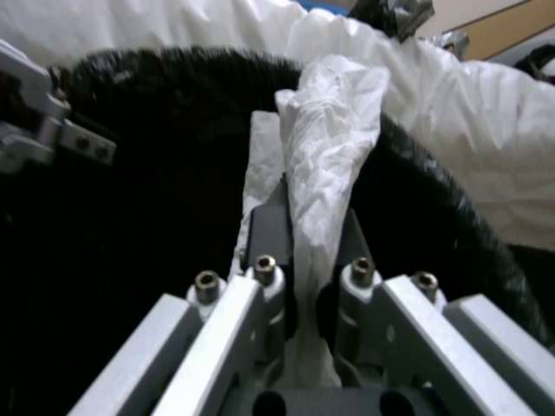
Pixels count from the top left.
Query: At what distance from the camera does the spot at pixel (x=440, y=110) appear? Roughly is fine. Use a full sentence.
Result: The z-distance from the camera to the spot at pixel (x=440, y=110) is 35 centimetres.
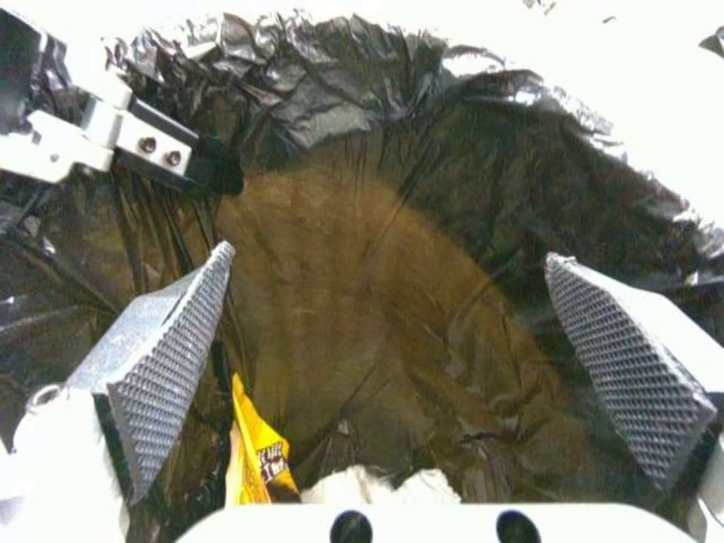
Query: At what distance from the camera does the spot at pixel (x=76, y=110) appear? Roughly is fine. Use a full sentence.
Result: The z-distance from the camera to the spot at pixel (x=76, y=110) is 14 centimetres.
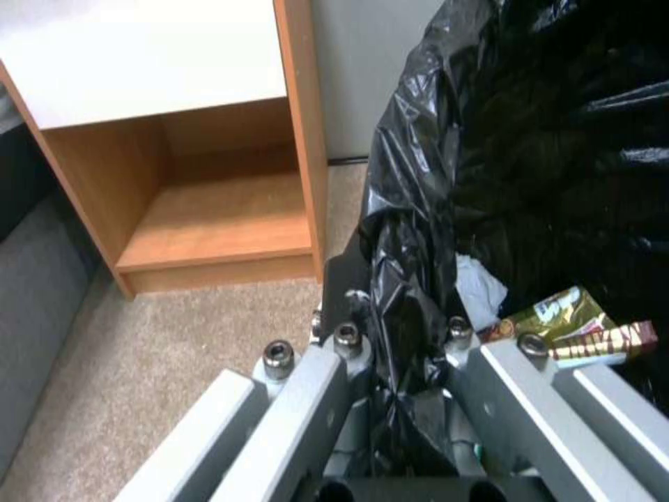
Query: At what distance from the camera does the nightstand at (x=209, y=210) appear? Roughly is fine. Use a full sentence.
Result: The z-distance from the camera to the nightstand at (x=209, y=210) is 69 centimetres.
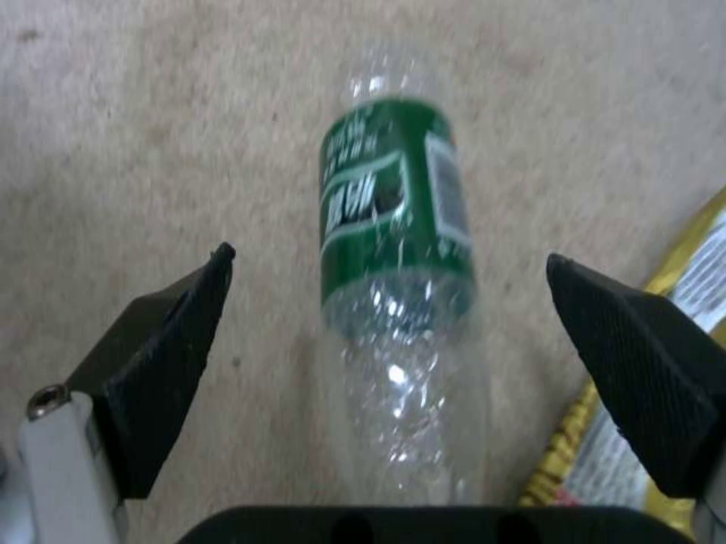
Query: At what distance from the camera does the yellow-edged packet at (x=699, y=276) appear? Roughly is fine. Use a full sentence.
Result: The z-distance from the camera to the yellow-edged packet at (x=699, y=276) is 16 centimetres.
